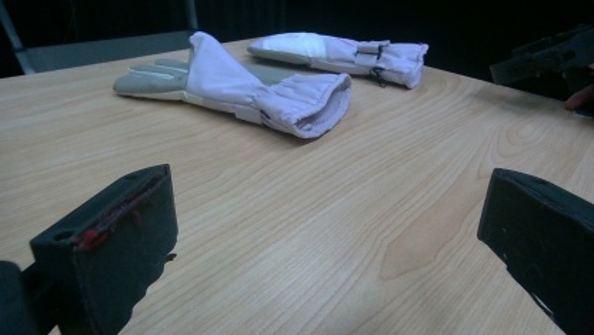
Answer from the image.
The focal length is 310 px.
lens-to-point (200, 96) distance: 30 centimetres
lens-to-point (280, 318) distance: 14 centimetres
lens-to-point (483, 69) distance: 51 centimetres
lens-to-point (391, 292) distance: 15 centimetres
